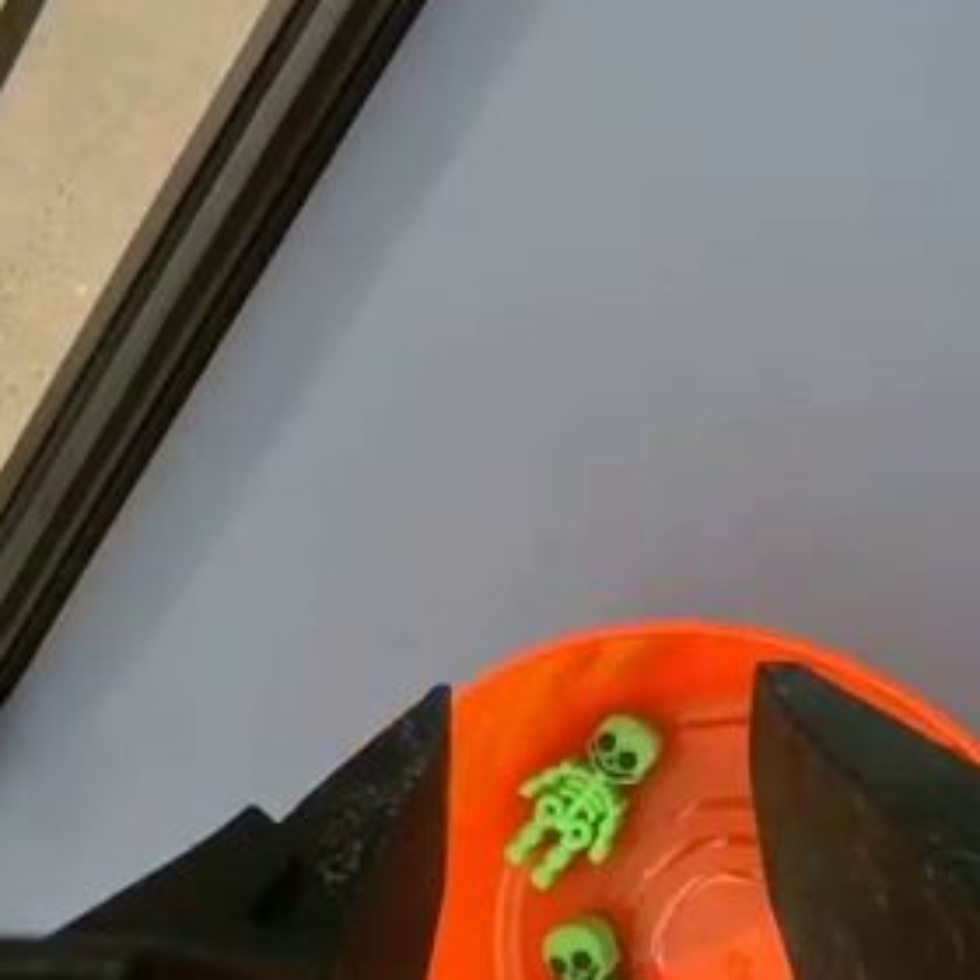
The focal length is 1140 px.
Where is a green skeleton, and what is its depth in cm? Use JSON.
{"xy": [582, 789], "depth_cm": 19.5}
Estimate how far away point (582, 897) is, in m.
0.203
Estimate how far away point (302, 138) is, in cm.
23.8
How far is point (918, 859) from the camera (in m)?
0.071
